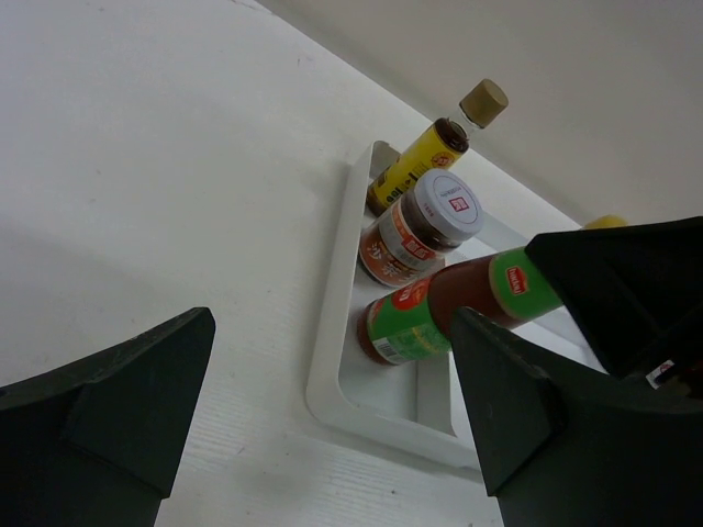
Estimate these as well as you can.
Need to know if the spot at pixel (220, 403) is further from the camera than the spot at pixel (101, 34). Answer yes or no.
No.
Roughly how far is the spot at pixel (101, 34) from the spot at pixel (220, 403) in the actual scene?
Approximately 316 mm.
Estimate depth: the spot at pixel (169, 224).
Approximately 298 mm.
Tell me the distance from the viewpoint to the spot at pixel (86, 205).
Approximately 272 mm.
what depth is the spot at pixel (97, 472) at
Approximately 82 mm.
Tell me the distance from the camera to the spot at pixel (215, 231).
Approximately 316 mm.
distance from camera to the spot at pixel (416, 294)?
Approximately 288 mm.
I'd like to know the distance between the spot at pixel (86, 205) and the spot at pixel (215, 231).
Approximately 84 mm.
